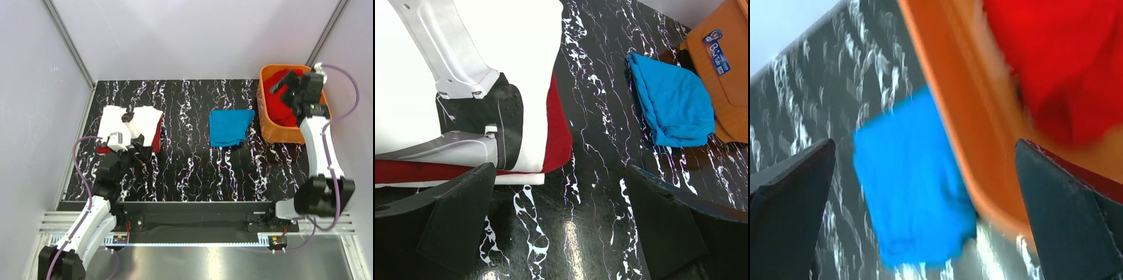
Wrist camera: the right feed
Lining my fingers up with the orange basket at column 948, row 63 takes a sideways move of 2.2cm to the right.
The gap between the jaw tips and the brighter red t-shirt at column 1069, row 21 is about 23.8cm.
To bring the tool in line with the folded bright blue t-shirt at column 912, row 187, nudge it left.
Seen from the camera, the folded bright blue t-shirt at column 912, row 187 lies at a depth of 40.6cm.
